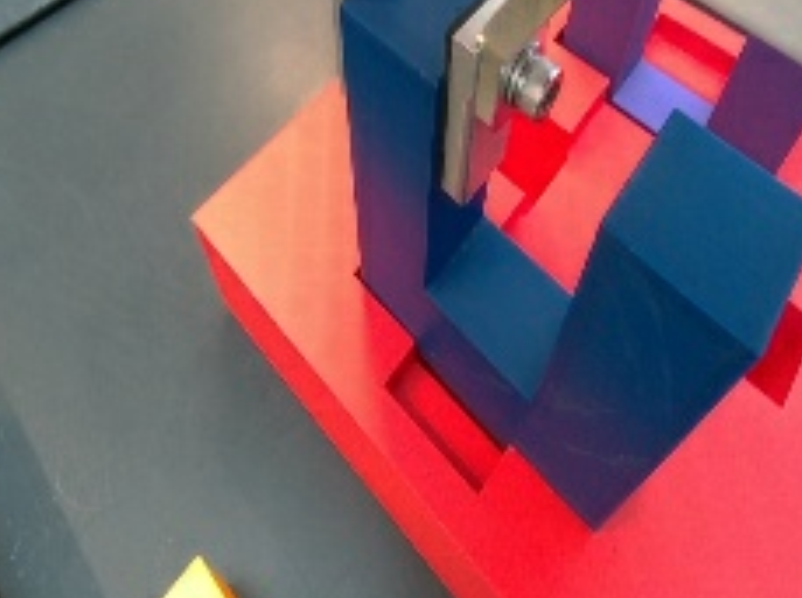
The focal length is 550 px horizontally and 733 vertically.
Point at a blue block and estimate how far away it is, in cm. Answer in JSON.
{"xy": [691, 274], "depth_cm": 9.8}
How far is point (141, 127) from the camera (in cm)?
31.6
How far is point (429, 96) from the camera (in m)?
0.123
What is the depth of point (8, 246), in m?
0.280
